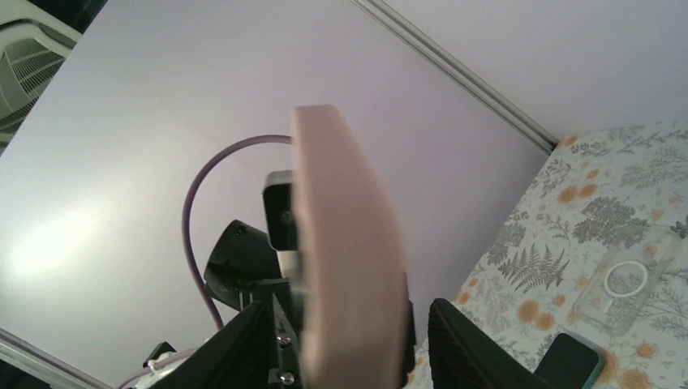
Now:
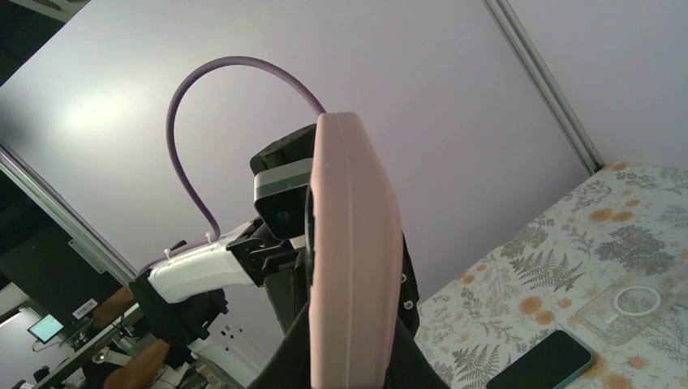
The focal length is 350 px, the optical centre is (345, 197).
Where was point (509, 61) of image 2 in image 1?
[431, 74]
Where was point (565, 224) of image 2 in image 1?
[539, 213]
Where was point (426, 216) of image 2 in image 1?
[403, 246]
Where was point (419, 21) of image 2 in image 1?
[333, 64]
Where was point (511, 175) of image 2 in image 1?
[473, 179]
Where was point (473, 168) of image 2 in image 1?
[433, 184]
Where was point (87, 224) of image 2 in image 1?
[60, 362]
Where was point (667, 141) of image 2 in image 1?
[601, 105]
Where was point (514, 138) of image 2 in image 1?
[463, 143]
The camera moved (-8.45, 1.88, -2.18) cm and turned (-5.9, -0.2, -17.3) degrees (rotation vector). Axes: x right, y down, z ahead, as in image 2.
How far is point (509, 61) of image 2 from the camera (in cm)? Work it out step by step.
Match in image 1: (431, 74)
Lens distortion: small
Without the rotation = (431, 74) rotated by (5.9, 0.2, 17.3) degrees = (475, 65)
Disparity in x = 475 − 509 = -34 px
Pixels from centre = 475 − 345 = 130 px
Depth = (focal length × move right − pixels from centre × move ahead) ÷ disparity = (350 × (-8.45) − 130 × (-2.18)) ÷ (-34) = (-2957.5 − (-283.4)) ÷ (-34) = -2674.1 ÷ (-34) = 78.6 cm
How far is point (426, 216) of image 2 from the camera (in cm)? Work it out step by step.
Match in image 1: (403, 246)
Lens distortion: small
Without the rotation = (403, 246) rotated by (5.9, 0.2, 17.3) degrees = (392, 225)
Disparity in x = 392 − 426 = -34 px
Pixels from centre = 392 − 345 = 47 px
Depth = (focal length × move right − pixels from centre × move ahead) ÷ disparity = (350 × (-8.45) − 47 × (-2.18)) ÷ (-34) = (-2957.5 − (-102.46)) ÷ (-34) = -2855.04 ÷ (-34) = 84.0 cm
